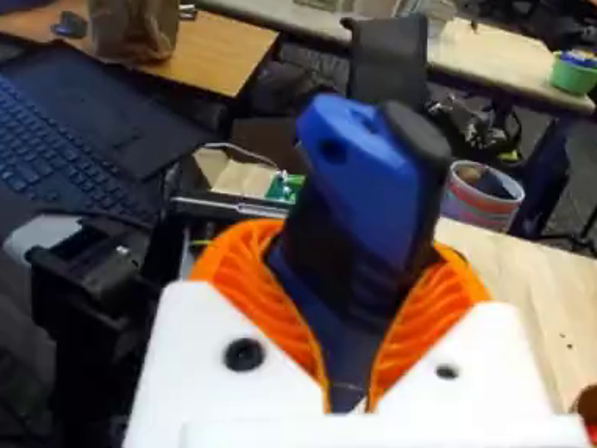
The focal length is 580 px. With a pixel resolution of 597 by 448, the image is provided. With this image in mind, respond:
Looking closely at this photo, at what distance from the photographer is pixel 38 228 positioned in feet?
1.320

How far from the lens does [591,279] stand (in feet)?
2.949

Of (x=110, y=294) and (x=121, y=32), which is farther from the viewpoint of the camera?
(x=121, y=32)

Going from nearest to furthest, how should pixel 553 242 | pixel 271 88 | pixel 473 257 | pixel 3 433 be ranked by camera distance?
pixel 473 257 → pixel 3 433 → pixel 553 242 → pixel 271 88

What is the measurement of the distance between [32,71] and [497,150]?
2.360 metres

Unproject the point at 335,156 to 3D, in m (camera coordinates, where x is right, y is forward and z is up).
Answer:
(0.010, 0.161, 0.019)

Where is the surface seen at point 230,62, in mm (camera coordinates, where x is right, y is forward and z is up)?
(-190, 1608, 454)

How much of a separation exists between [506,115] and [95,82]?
2.433 meters

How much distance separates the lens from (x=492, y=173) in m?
1.162

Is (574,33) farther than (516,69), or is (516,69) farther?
(574,33)

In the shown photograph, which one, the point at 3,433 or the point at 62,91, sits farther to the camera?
the point at 3,433

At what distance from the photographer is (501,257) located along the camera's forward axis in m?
0.894

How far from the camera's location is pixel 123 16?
1.363m

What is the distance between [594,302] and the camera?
2.775 ft

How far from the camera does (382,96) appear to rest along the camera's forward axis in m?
1.830

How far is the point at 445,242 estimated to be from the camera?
0.893 meters

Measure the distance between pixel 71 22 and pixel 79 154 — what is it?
83.9 cm

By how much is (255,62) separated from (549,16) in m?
3.369

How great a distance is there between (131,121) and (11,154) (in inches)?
7.11

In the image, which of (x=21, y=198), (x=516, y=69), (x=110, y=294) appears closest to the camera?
(x=110, y=294)

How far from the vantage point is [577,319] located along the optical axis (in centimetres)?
79.8

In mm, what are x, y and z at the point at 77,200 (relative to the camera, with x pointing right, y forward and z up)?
(-288, 776, 32)

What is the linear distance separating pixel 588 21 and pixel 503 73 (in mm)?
2855
